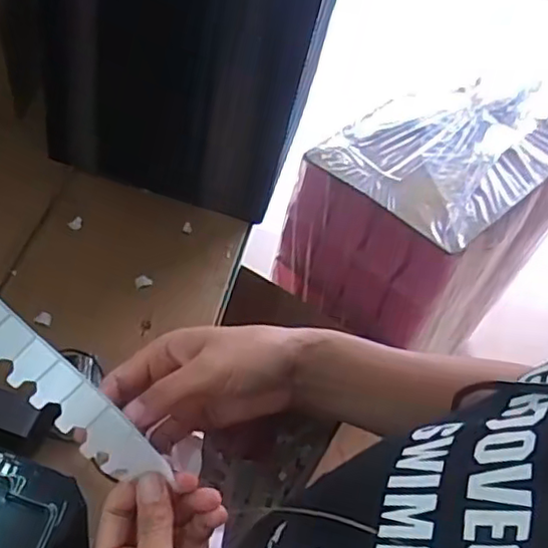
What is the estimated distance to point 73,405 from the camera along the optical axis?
0.331m

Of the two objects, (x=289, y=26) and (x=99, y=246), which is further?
(x=99, y=246)

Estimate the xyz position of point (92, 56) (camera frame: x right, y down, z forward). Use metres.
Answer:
(-0.260, -0.309, 0.891)

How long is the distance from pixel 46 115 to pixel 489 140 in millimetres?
729

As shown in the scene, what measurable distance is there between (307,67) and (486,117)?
413 millimetres

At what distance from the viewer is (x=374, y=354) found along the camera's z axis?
450mm

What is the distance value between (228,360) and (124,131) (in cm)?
66.6

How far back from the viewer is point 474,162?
3.661 ft

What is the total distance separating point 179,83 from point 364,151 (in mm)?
353

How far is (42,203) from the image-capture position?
36.36 inches

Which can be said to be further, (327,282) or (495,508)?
(327,282)

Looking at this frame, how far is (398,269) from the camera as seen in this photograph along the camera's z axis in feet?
3.789

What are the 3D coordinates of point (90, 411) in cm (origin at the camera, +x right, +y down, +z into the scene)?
(-10.1, 7.5, 33.3)

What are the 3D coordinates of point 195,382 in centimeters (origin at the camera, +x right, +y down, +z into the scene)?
(-5.0, 6.8, 38.6)

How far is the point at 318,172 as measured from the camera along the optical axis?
1.086 metres

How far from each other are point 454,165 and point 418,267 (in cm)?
17.7

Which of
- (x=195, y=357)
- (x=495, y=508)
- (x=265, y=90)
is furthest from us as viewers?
(x=265, y=90)

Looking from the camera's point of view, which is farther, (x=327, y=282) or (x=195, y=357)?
(x=327, y=282)

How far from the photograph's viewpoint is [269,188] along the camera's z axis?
103.5cm

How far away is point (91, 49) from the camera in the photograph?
0.883 meters

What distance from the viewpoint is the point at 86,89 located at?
3.038 ft

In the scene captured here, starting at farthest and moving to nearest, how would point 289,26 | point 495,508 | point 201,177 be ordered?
1. point 201,177
2. point 289,26
3. point 495,508

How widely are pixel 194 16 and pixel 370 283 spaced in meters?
0.567
